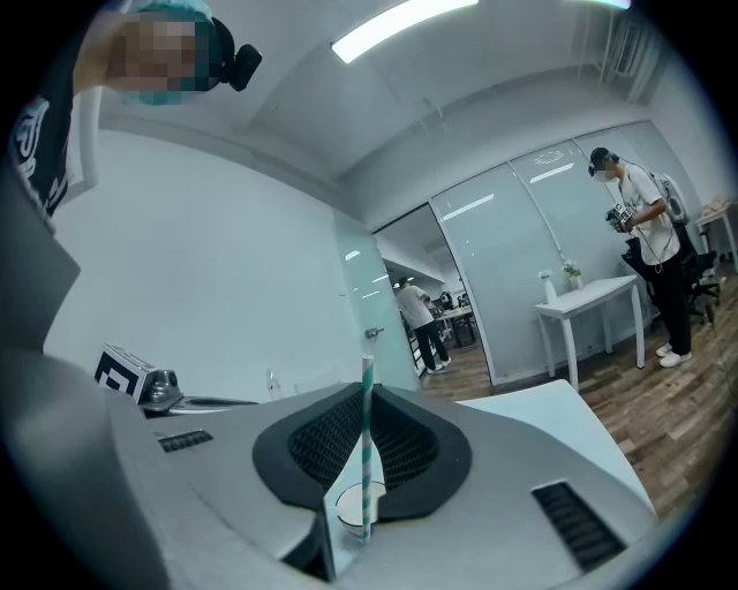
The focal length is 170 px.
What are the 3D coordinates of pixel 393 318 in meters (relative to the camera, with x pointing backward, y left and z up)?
(-1.992, -0.273, -0.264)

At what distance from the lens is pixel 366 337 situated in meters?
1.44

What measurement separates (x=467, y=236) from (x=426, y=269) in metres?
1.85

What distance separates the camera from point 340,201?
236.1 centimetres

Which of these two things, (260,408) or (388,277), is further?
(388,277)

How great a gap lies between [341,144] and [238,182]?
1.59 metres

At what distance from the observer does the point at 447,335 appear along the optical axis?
404.1cm

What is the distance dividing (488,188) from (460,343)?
2868 mm

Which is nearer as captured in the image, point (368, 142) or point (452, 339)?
point (368, 142)

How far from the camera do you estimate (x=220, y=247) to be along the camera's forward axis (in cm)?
77.8

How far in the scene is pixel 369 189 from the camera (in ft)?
7.59

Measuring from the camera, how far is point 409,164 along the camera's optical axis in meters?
1.98

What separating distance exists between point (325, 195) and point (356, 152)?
0.76 meters

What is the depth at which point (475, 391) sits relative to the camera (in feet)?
5.15

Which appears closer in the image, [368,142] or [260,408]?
[260,408]

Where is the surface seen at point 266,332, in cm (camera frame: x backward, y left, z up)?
(-87.5, 57.2, -20.3)

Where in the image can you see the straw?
(367, 444)

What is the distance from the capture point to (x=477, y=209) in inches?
62.86
